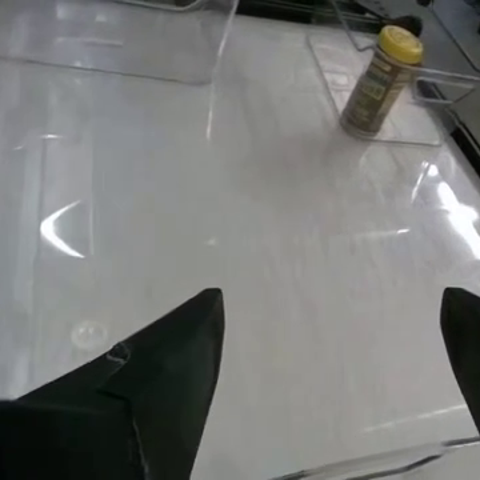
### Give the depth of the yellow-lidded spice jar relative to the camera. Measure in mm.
450

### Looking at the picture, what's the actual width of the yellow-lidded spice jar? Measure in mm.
44

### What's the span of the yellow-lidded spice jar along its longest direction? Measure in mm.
120

